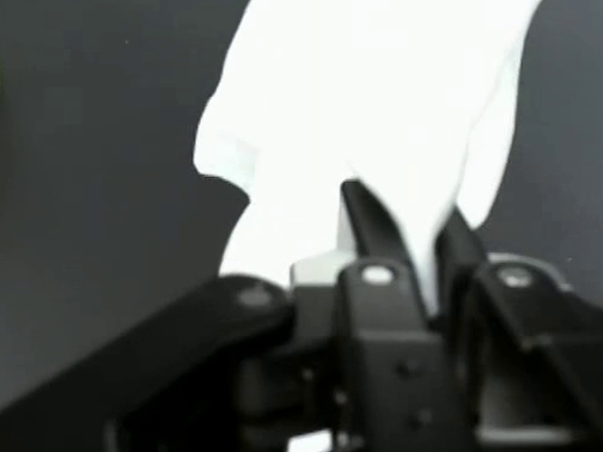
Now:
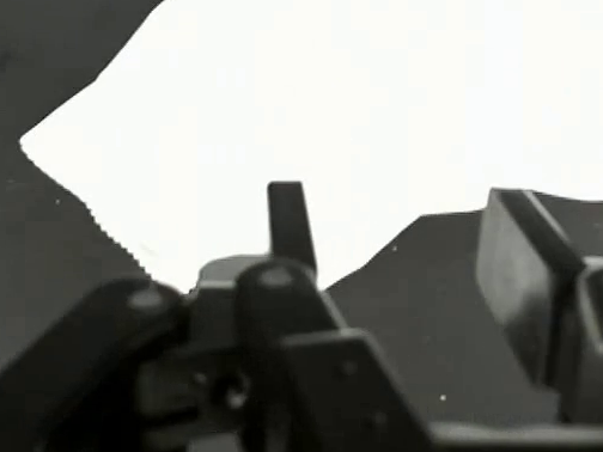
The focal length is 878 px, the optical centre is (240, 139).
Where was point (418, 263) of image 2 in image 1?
out of view
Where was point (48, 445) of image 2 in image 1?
on the gripper
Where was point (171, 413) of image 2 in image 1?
on the gripper
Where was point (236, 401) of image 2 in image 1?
on the gripper
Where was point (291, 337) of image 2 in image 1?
on the gripper
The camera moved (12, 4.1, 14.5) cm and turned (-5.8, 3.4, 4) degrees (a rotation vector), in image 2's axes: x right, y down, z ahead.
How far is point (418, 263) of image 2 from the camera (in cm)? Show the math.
In image 1: out of view, so can't triangulate
Depth ≈ 30.0 cm
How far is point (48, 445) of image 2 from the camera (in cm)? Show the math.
In image 1: it moves with the camera, so can't triangulate
Depth ≈ 9.2 cm
